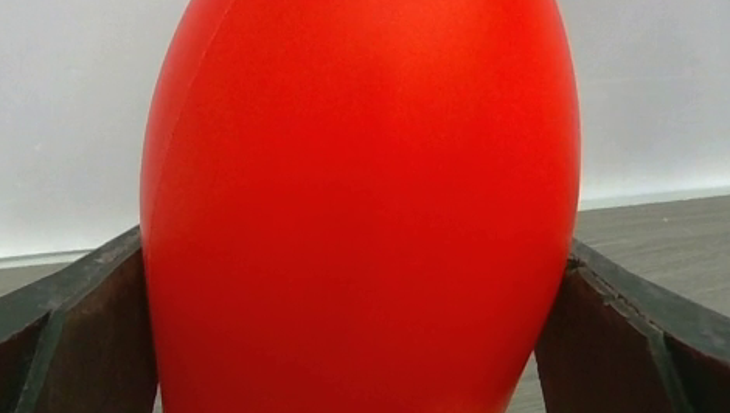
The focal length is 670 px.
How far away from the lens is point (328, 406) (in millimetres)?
103

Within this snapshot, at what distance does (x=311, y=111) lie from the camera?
8.3 cm

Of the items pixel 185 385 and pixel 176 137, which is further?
pixel 185 385

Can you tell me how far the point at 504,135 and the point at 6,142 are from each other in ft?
1.229

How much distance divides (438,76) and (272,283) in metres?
0.036

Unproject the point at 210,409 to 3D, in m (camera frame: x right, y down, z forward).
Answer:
(-0.025, 0.033, 0.111)

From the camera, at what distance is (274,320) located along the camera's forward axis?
0.097m

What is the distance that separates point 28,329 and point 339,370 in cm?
4.2

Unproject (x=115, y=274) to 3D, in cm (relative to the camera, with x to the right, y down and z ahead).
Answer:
(-4.1, 1.1, 11.2)

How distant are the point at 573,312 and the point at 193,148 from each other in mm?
68

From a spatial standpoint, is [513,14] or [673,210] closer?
[513,14]

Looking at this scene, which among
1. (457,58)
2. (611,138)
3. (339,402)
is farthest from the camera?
(611,138)

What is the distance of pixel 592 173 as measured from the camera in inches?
20.65

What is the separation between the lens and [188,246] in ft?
0.315

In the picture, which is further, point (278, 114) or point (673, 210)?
point (673, 210)

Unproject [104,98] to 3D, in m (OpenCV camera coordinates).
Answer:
(-0.151, -0.063, 0.385)

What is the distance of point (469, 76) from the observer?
8.3 centimetres

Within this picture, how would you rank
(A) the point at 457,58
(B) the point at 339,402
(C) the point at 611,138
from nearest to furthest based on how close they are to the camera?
(A) the point at 457,58
(B) the point at 339,402
(C) the point at 611,138

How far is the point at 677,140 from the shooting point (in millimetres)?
535

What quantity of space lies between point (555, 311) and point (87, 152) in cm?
35.0

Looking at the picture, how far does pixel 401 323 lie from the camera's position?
0.317ft

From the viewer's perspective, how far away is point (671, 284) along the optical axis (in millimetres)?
459
